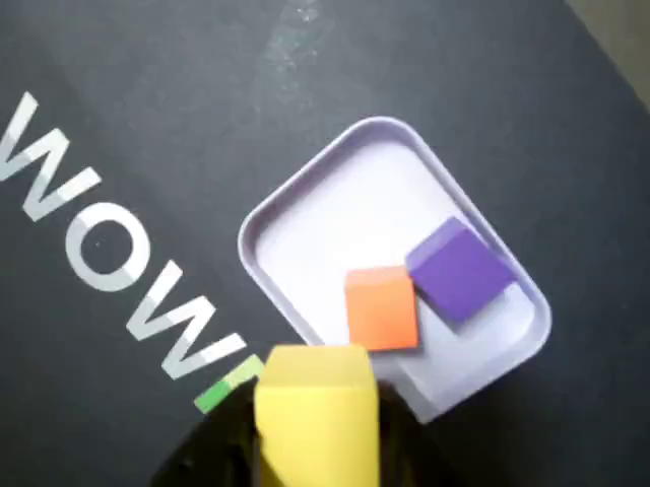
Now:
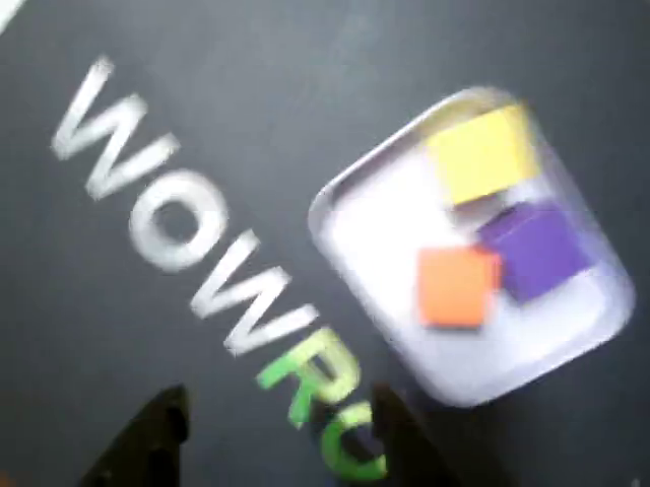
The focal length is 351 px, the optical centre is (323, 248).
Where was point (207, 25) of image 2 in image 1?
[134, 48]
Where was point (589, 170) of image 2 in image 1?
[519, 189]
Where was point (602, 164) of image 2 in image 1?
[532, 183]
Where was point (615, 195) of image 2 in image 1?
[548, 214]
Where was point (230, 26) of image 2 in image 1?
[155, 49]
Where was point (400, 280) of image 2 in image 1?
[333, 302]
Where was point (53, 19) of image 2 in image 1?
out of view
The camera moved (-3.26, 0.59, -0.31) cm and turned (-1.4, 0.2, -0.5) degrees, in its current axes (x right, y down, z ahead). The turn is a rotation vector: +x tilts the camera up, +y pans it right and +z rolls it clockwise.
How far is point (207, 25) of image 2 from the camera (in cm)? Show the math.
In image 1: (134, 48)
Lens distortion: small
Without the rotation = (134, 48) rotated by (1.4, -0.2, 0.5) degrees = (131, 34)
Shift in x = 131 - 207 = -76 px
Pixels from centre = 131 - 323 = -192 px
Depth = (focal length × move right - pixels from centre × move ahead) / shift = (351 × (-3.26) - (-192) × (-0.31)) / (-76) = (-1144.26 - 59.52) / (-76) = -1203.78 / (-76) = 15.8 cm
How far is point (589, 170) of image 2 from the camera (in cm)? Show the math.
In image 1: (519, 189)
Lens distortion: small
Without the rotation = (519, 189) rotated by (1.4, -0.2, 0.5) degrees = (519, 182)
Shift in x = 519 - 589 = -70 px
Pixels from centre = 519 - 323 = 196 px
Depth = (focal length × move right - pixels from centre × move ahead) / shift = (351 × (-3.26) - 196 × (-0.31)) / (-70) = (-1144.26 - (-60.76)) / (-70) = -1083.5 / (-70) = 15.5 cm
